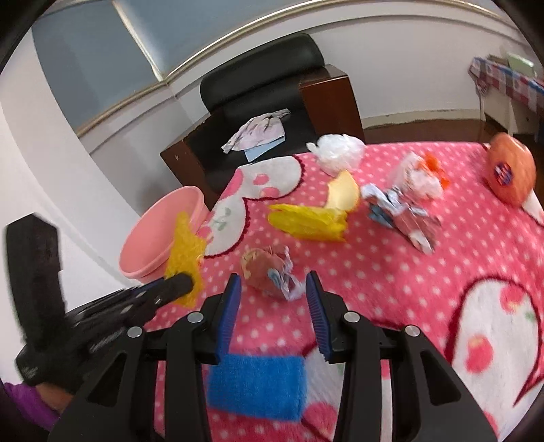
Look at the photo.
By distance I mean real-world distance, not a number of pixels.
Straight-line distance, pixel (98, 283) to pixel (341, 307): 111.0 cm.
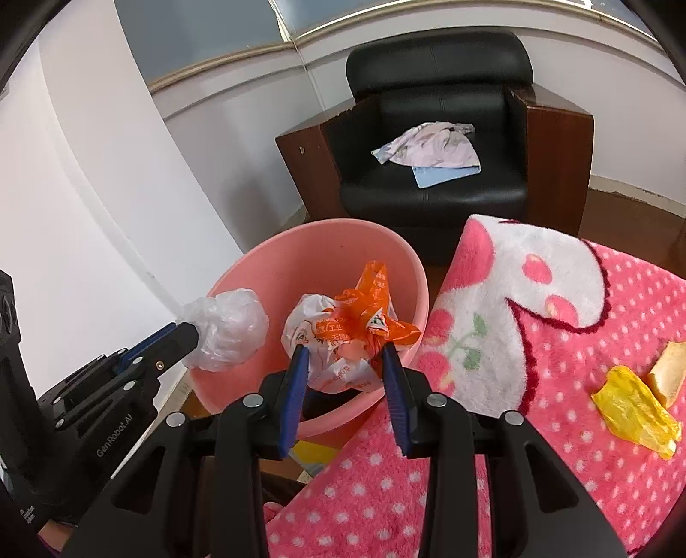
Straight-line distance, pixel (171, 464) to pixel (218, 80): 124.4 cm.
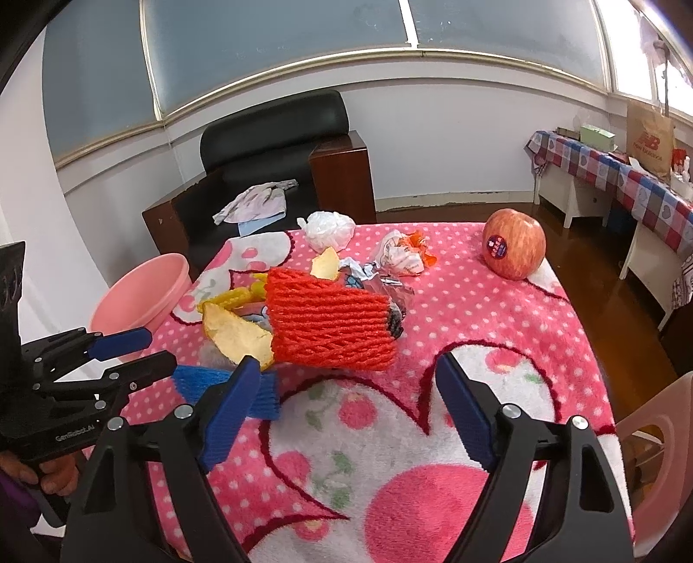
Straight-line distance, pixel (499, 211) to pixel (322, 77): 135.2 cm.
